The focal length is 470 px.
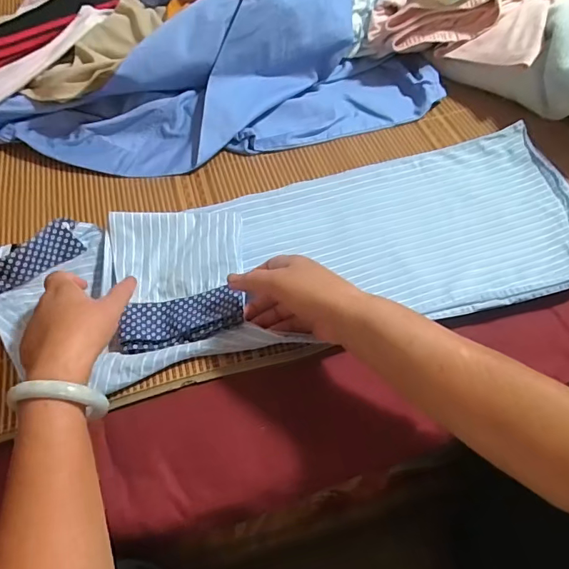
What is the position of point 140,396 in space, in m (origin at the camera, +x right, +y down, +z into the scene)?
(-0.138, 0.107, 0.446)

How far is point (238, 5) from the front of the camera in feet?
1.99

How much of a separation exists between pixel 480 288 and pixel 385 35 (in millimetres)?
437

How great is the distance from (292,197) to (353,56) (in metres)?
0.33

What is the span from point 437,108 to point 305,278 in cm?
43.8

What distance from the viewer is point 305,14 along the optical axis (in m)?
0.63

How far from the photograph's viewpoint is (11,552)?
0.30 meters

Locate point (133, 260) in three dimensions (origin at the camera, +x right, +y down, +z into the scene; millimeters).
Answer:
(-172, -28, 523)

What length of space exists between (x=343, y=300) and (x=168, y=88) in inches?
16.80

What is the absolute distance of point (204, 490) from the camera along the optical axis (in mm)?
415

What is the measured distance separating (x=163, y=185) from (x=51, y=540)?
42.3cm

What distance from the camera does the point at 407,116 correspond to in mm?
670

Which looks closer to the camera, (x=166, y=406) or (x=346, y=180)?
(x=166, y=406)

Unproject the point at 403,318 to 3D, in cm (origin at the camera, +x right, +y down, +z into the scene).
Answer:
(9.5, 2.7, 37.8)

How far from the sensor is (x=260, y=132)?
0.64 meters

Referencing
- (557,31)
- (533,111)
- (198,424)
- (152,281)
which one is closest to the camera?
(198,424)

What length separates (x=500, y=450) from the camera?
1.160 feet

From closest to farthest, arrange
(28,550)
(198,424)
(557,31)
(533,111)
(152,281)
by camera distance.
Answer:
(28,550)
(198,424)
(152,281)
(557,31)
(533,111)

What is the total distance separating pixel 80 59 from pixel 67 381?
1.752ft

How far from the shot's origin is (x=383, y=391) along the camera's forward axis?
443 mm

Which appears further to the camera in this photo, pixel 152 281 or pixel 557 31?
pixel 557 31

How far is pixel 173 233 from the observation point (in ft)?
1.78

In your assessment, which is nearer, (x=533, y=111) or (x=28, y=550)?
(x=28, y=550)
